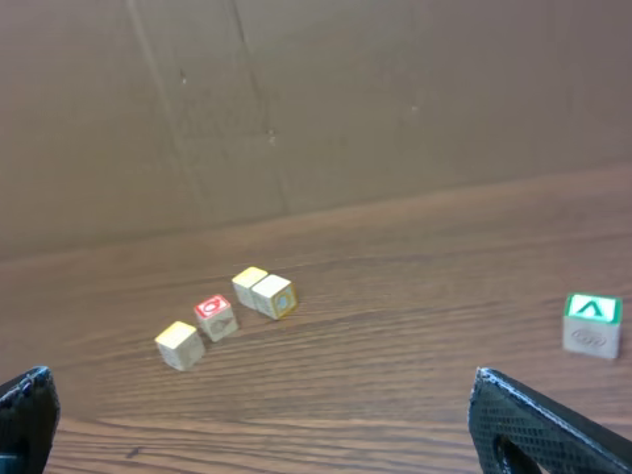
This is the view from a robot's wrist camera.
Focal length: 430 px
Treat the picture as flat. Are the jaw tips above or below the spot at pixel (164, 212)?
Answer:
below
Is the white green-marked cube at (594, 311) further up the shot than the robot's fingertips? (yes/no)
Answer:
yes
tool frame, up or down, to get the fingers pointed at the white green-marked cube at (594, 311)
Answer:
down
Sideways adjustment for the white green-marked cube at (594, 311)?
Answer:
8.6 in to the right
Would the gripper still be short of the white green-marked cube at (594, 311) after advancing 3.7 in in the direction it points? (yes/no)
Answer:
yes
